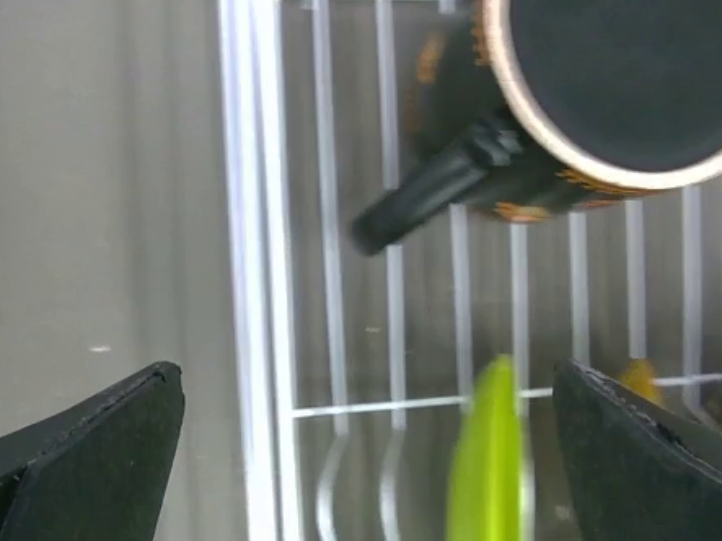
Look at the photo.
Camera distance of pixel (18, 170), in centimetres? 29.0cm
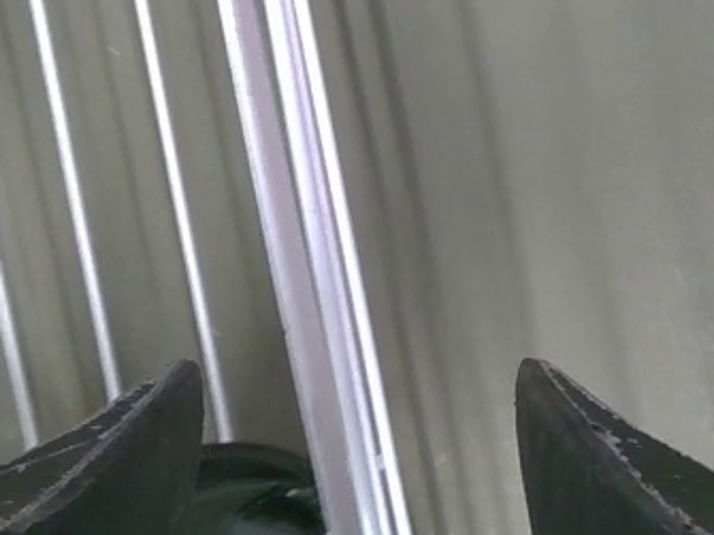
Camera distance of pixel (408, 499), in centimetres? 23.5cm
